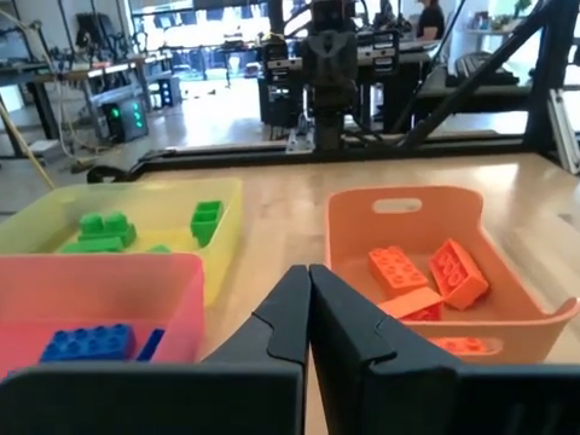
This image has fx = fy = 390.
Of the two, the spot at pixel [274, 192] and the spot at pixel [498, 242], the one nearest the camera is the spot at pixel [498, 242].
Of the two, the spot at pixel [154, 226] and the spot at pixel [439, 186], the one nearest the camera is the spot at pixel [439, 186].
Of the two, the spot at pixel [9, 247] and the spot at pixel [288, 409], the one nearest the camera is the spot at pixel [288, 409].
The spot at pixel [105, 378] sits 3.4 cm from the camera.
distance from the spot at pixel [9, 247] to the spot at pixel [274, 192] is roughly 35.8 cm
